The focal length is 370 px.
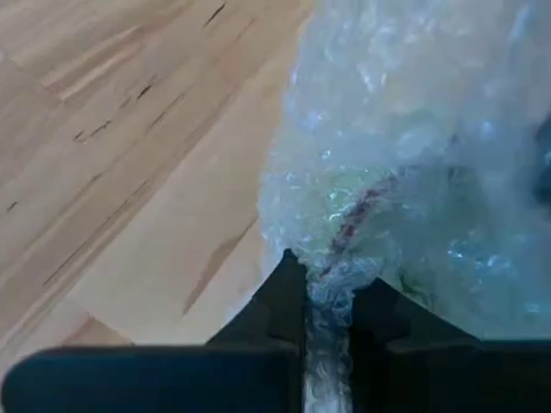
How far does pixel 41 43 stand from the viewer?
13.8 cm

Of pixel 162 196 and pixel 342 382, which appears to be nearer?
pixel 342 382

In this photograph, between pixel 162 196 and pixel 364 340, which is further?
pixel 162 196

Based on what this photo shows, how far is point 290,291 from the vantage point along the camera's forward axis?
0.253 ft

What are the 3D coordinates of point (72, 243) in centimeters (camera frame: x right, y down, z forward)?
(-7.3, 1.4, 13.6)

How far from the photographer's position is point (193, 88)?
161mm

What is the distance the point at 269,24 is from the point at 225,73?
1.43 inches

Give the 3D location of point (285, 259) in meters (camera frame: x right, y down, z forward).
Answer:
(0.003, 0.014, 0.100)

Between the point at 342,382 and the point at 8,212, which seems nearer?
the point at 342,382

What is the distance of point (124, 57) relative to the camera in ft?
0.493

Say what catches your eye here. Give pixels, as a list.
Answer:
- clear bubble wrap sheet (419, 182)

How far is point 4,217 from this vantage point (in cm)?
12.7

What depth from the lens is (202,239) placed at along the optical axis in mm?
157

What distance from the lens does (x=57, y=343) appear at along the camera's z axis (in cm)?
13.0

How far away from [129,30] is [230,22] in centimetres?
4.5

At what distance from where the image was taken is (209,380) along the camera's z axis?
34 millimetres

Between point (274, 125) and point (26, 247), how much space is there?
11.1 cm

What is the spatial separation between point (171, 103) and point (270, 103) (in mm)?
46
